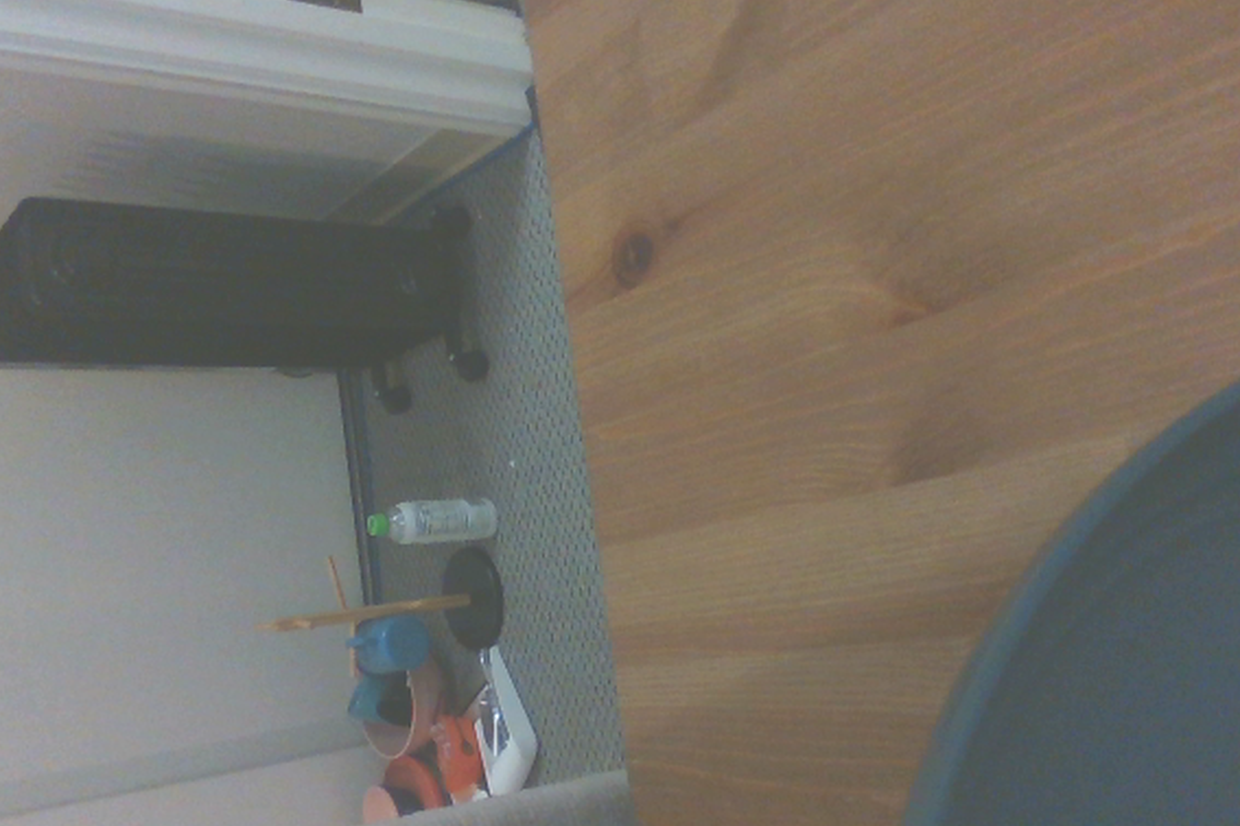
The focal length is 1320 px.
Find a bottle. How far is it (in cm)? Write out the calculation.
Location: (431, 523)
Opposite edges: (368, 526), (496, 518)
Span in pixels = √((496 - 368)² + (526 - 518)²) = 128 px
True span ≈ 15.5 cm
Depth = focal length · true span / span in pixels = 1320 · 15.5 / 128 = 159.8 cm
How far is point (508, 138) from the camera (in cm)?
149.2
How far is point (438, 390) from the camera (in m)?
1.633
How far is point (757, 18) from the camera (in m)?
0.410
